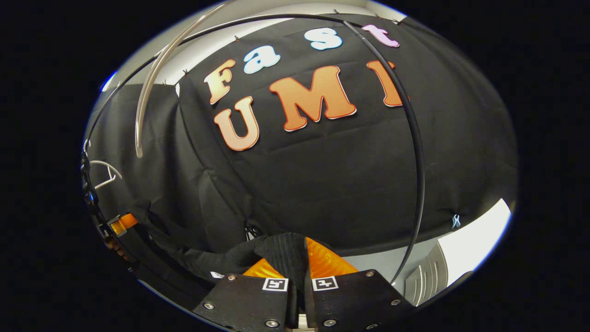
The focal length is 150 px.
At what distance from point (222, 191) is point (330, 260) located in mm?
1048

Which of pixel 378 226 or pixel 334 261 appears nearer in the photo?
pixel 334 261

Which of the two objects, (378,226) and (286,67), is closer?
(286,67)

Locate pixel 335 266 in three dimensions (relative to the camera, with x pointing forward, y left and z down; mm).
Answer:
(88, -30, 85)

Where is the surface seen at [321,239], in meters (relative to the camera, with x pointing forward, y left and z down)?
(0.981, -0.188, 0.589)

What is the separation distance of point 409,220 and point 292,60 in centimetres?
136.2

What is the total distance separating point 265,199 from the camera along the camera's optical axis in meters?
0.96

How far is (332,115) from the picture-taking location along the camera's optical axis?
26.07 inches

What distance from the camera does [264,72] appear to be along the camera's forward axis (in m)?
0.65

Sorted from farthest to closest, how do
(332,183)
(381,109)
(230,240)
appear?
(230,240)
(332,183)
(381,109)

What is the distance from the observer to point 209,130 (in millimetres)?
889

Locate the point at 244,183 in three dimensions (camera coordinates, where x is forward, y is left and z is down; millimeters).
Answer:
(975, 356, 108)

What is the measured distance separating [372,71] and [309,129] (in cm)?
51.3

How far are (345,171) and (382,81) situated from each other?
1.965 ft

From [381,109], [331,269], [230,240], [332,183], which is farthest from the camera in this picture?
[230,240]

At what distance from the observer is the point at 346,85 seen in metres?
0.59

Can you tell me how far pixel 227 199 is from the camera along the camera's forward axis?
98.8 cm

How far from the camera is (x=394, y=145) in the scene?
0.63m

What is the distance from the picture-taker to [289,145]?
30.63 inches

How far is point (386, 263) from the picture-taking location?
77.2 centimetres

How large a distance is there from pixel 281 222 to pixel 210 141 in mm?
829

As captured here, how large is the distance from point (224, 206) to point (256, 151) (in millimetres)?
541

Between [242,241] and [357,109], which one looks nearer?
[357,109]
